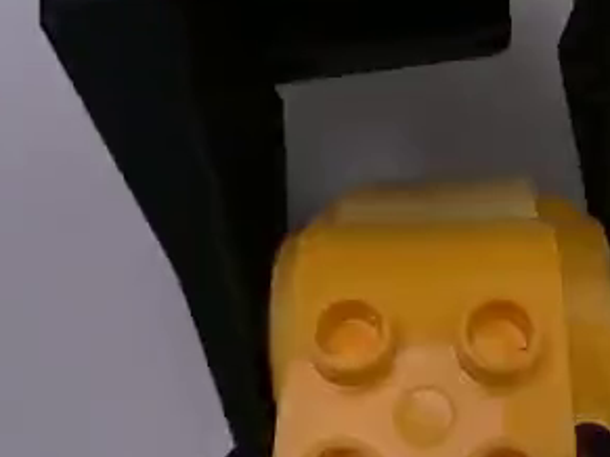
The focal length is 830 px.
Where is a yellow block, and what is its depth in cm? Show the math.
Position in the image: (447, 338)
Edges: (278, 422), (574, 433)
Apparent size = √((574 - 278)² + (433 - 422)²) = 296 px
Physical size ≈ 3.1 cm
Distance = focal length · physical size / apparent size = 830 · 3.1 / 296 = 8.7 cm
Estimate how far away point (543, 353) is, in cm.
9.0
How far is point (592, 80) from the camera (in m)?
0.13
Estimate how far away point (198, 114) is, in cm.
11.4
